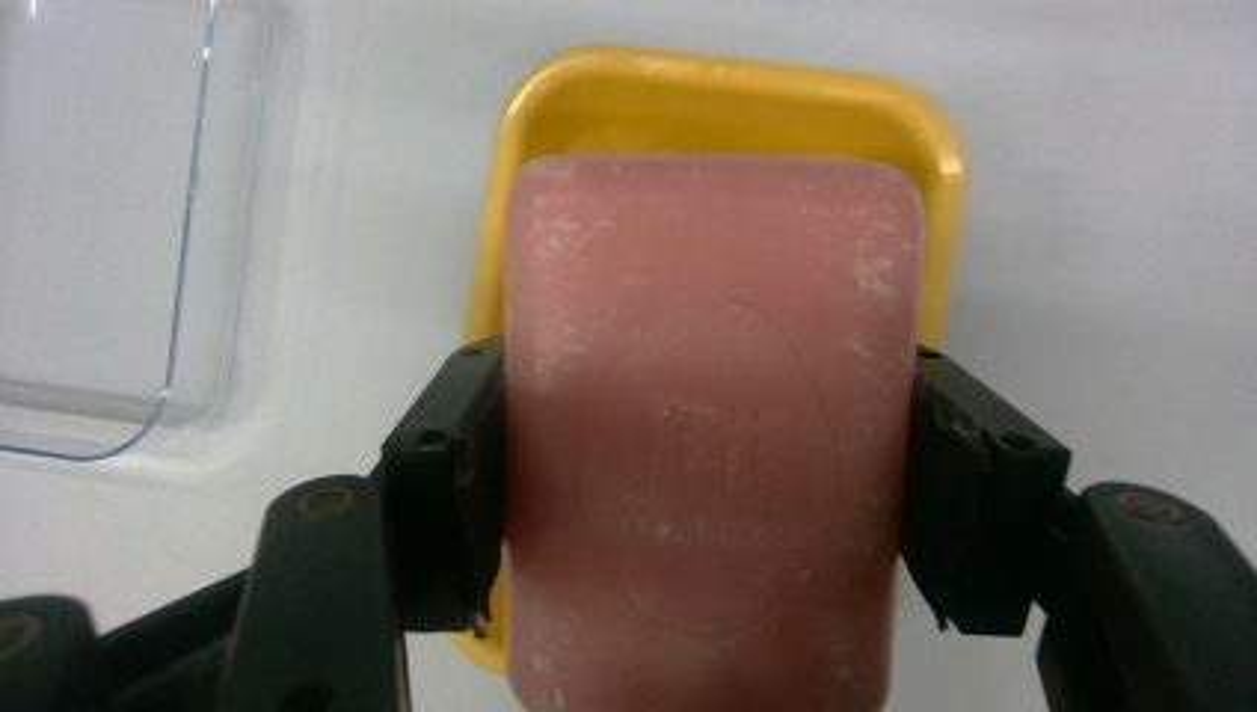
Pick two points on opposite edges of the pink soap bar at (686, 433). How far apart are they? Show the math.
Actual size ≈ 4.7 cm
Edges: (508, 433), (905, 433)
Size in the image = 905 − 508 = 397 px
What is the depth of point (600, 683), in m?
0.07
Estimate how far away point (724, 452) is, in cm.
6.8
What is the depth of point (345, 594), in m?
0.05
